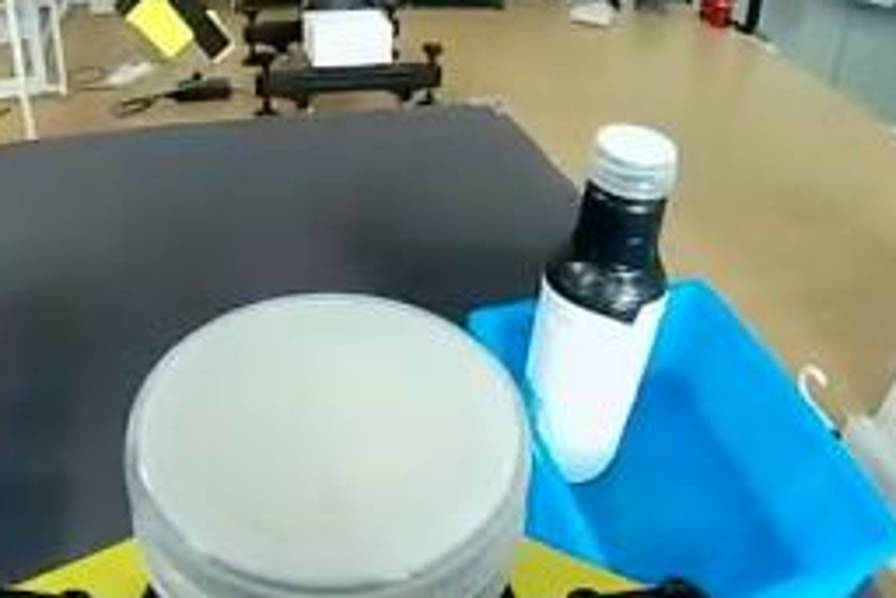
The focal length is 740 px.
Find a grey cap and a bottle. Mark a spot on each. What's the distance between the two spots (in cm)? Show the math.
Grey cap: pixel (631, 159), depth ≈ 30.3 cm
Bottle: pixel (600, 309), depth ≈ 33.3 cm
Gap across the image ≈ 6.7 cm
Depth gap = 33.3 - 30.3 = 3.0 cm
Straight-line distance = √(gap across the image² + depth gap²) = √(6.7² + 3.0²) = 7.3 cm
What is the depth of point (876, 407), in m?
1.45
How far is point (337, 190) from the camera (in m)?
0.68
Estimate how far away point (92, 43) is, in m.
3.29
